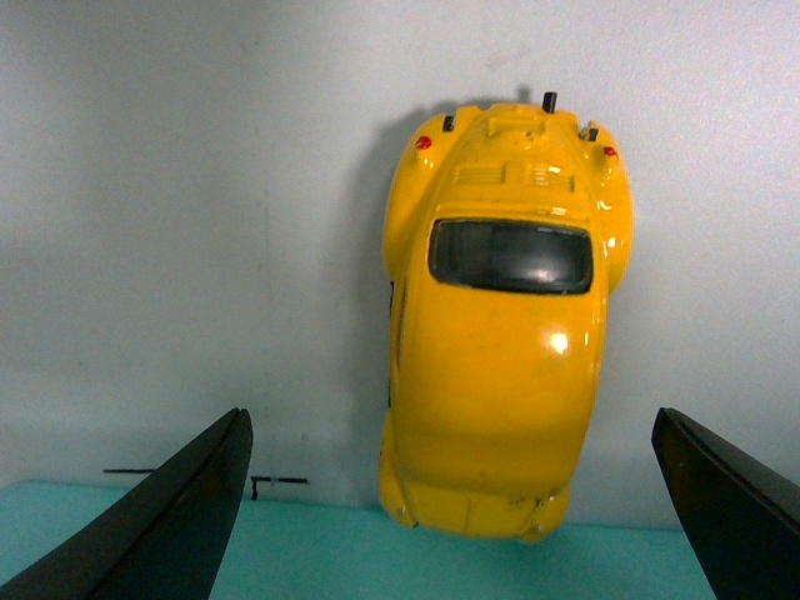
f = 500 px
Sanity check: how long is the yellow beetle toy near (x=500, y=363) really?
(1) 6 inches
(2) 3 inches
2
What's the distance to the yellow beetle toy near (x=500, y=363) from the camera position? I need it in inches.
3 inches.
is the yellow beetle toy near (x=500, y=363) over 0.6 inches wide
(1) No
(2) Yes
2
